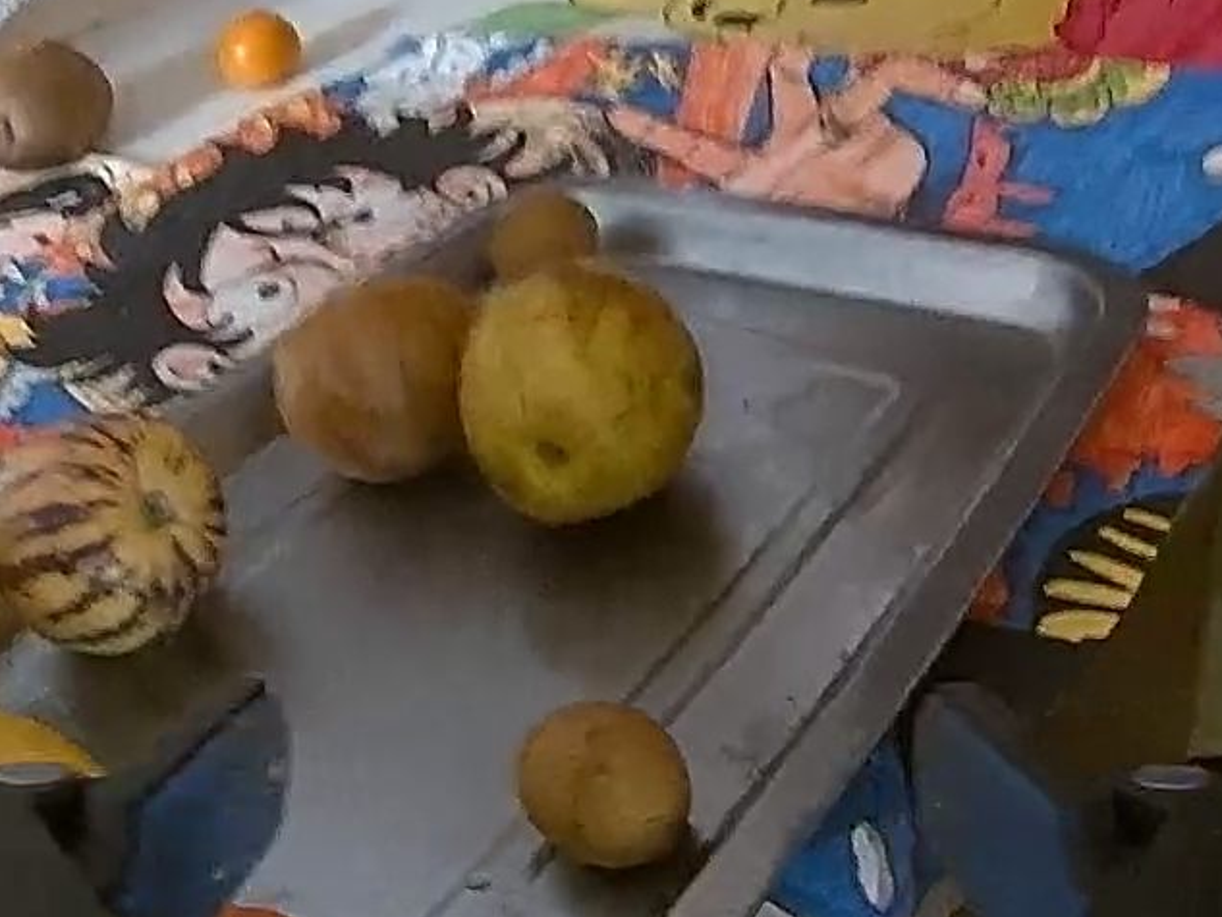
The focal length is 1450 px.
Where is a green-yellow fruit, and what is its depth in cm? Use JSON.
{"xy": [582, 390], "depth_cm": 28.0}
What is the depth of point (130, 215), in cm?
48.1
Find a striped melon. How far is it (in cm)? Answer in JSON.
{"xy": [105, 531], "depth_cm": 26.8}
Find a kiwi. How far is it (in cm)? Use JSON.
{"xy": [41, 101], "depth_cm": 51.5}
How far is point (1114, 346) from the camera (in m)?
0.302
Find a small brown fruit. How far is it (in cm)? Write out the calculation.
Location: (607, 782)
Opposite edges: (516, 788), (692, 788)
Apparent size = 692 − 516 = 176 px
Actual size ≈ 2.8 cm
Depth = focal length × actual size ÷ apparent size = 1450 × 2.8 ÷ 176 = 23.1 cm
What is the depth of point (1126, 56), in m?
0.483
